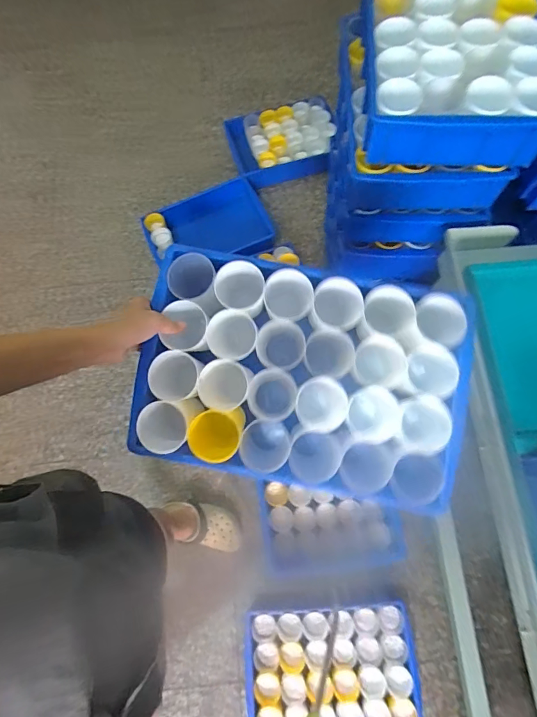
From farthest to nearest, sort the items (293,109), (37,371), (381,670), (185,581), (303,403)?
(293,109) → (185,581) → (381,670) → (303,403) → (37,371)

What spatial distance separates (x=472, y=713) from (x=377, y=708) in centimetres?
22.0

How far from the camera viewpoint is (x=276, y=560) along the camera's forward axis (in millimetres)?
1174

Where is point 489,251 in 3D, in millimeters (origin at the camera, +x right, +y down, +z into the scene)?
(437, -216, 806)

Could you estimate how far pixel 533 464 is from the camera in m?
0.64

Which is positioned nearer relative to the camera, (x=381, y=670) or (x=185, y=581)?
(x=381, y=670)

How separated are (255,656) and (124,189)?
1515mm

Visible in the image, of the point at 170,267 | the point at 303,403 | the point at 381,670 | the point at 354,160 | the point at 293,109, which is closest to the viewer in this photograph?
the point at 170,267

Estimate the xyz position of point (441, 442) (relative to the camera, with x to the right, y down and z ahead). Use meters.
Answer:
(0.212, 0.098, 0.520)

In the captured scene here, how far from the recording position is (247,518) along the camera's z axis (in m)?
1.22

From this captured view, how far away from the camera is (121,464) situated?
1285 millimetres

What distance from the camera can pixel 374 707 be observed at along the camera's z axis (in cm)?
104.2

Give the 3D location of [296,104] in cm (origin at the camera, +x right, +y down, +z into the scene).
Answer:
(10.3, -95.5, 147.5)

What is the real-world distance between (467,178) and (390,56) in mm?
226

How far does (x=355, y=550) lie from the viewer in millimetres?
1126

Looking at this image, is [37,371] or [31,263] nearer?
[37,371]

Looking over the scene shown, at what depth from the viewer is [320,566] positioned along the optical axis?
1.14m

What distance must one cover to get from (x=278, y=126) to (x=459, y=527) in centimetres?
139.7

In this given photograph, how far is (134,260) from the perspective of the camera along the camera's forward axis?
142.1 cm

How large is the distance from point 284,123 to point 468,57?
38.82 inches

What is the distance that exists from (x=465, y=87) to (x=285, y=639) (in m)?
1.21

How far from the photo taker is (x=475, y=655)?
1.06m
